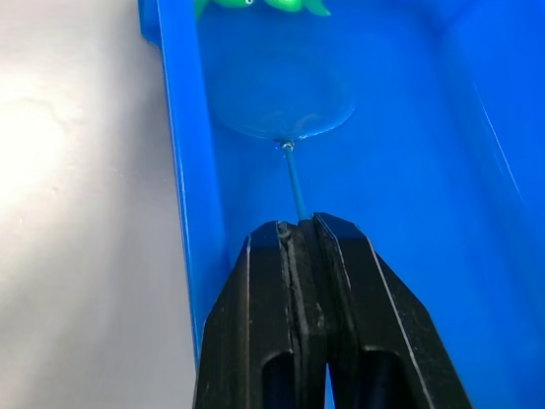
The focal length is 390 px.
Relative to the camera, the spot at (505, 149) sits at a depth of 20.4 centimeters.
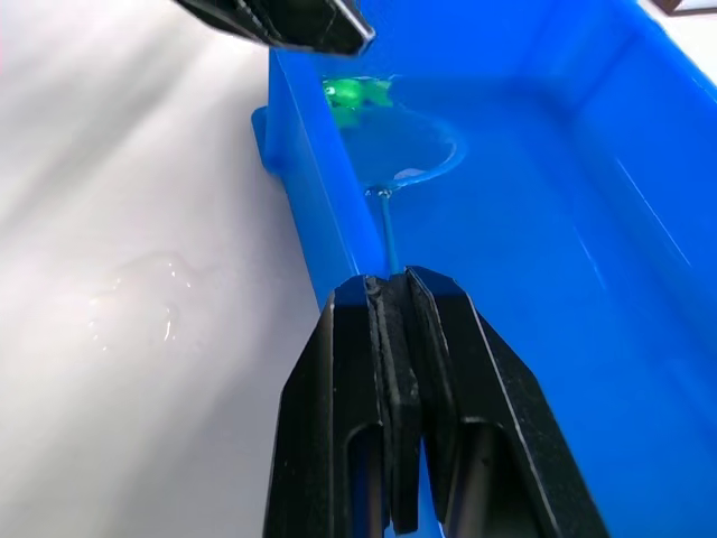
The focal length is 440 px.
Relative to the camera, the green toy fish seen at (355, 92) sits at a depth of 24.3 centimeters.
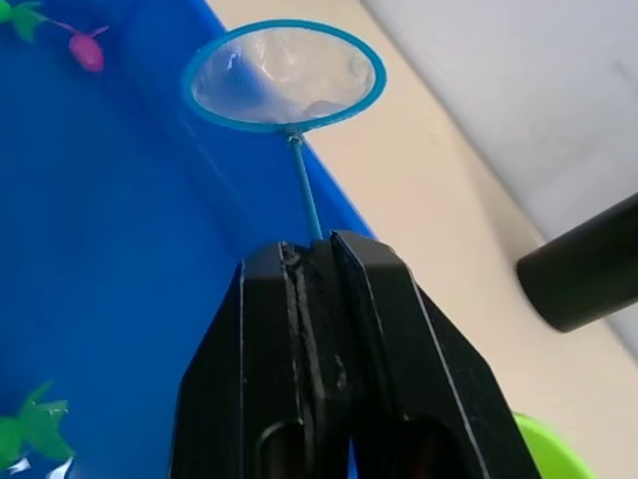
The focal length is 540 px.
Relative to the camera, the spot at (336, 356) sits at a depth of 6.6 centimeters.
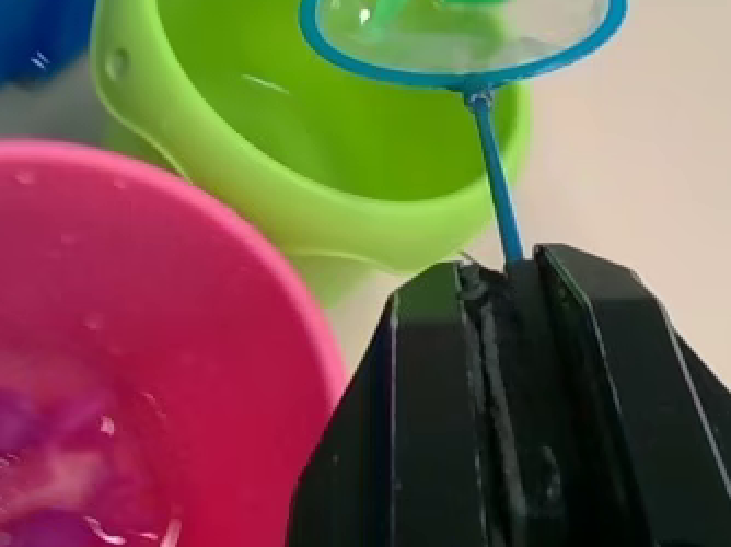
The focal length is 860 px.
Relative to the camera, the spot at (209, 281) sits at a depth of 19.4 centimeters.
